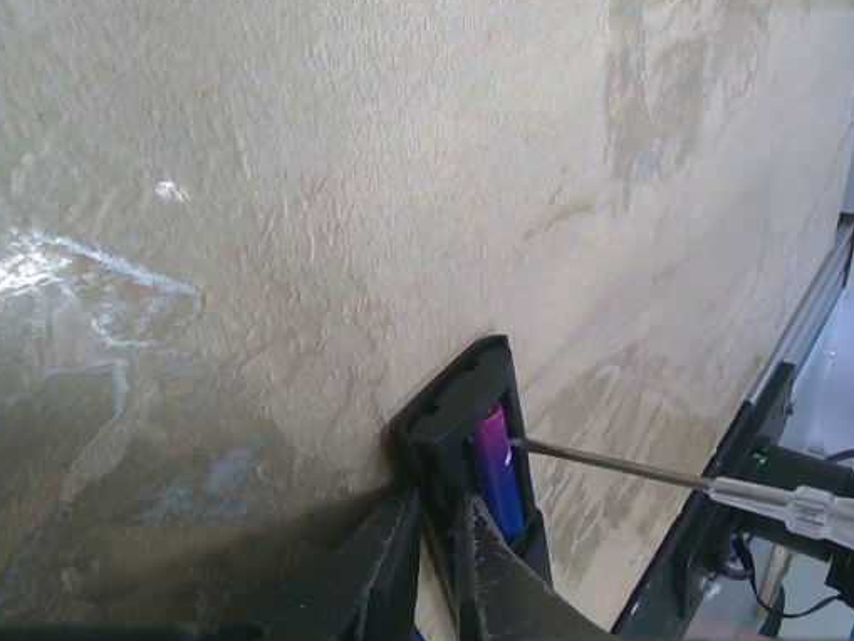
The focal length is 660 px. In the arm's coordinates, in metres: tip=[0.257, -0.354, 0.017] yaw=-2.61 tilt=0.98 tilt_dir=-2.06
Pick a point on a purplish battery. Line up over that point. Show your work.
Purplish battery: pixel (500, 469)
Going straight down, the gripper lands at: (436, 506)
Gap right in the image ≈ 0.019 m
Gap up in the image ≈ 0.003 m
Image right, in the arm's axes = (cos(yaw), sin(yaw)) = (cos(-2.61), sin(-2.61)) = (-0.862, -0.507)
Image up, in the arm's axes = (-sin(yaw), cos(yaw)) = (0.507, -0.862)
Move = gap right · image right + gap up · image up = 0.019 · (-0.862, -0.507) + 0.003 · (0.507, -0.862) = (-0.015, -0.012) m
New position = tip + move = (0.257, -0.354) + (-0.015, -0.012) = (0.242, -0.366) m
Distance to move = √((-0.015)² + (-0.012)²) = 0.019 m
Lined up before the move (within 0.02 m)? 0.019 < 0.02, so yes
